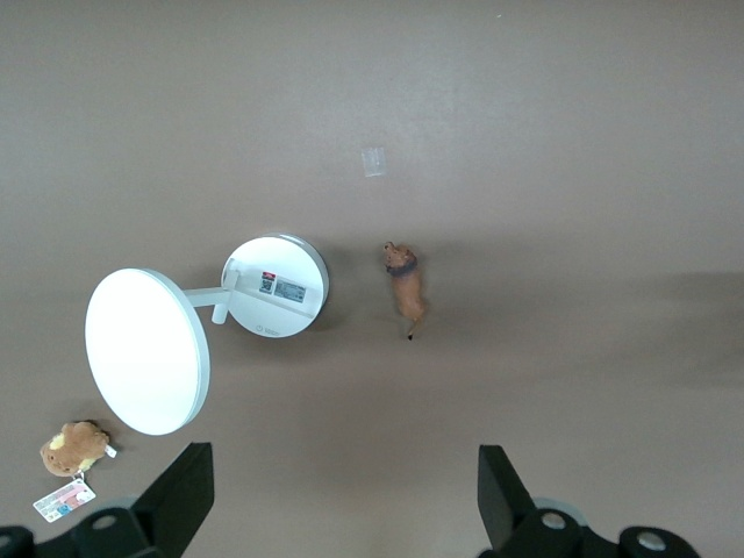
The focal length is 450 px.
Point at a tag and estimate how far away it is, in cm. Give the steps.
Pixel: (76, 493)
Opposite edges: (40, 514), (88, 487)
Span in pixels = √((88 − 40)² + (514 − 487)²) = 55 px
True span ≈ 7.7 cm
Depth = focal length × true span ÷ span in pixels = 450 × 7.7 ÷ 55 = 63.0 cm
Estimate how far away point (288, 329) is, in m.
0.517
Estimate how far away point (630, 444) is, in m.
0.563
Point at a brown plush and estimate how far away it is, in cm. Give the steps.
Pixel: (76, 448)
Opposite edges: (58, 433), (90, 465)
Span in pixels = √((90 − 58)² + (465 − 433)²) = 45 px
True span ≈ 5.9 cm
Depth = focal length × true span ÷ span in pixels = 450 × 5.9 ÷ 45 = 59.0 cm
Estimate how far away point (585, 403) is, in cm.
55.4
